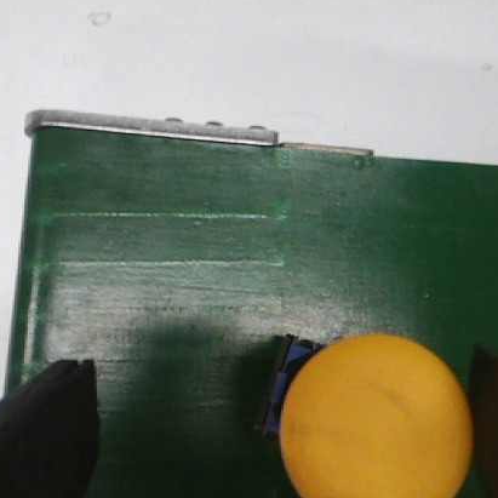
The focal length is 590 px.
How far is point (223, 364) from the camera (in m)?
0.186
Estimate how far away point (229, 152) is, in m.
0.193
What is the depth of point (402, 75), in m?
0.280
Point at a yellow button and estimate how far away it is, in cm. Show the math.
Location: (376, 422)
Edges: (280, 434), (471, 434)
Size in the image = 471 − 280 = 191 px
Real size ≈ 3.8 cm
Depth = focal length × real size / size in the image = 590 × 3.8 / 191 = 11.7 cm
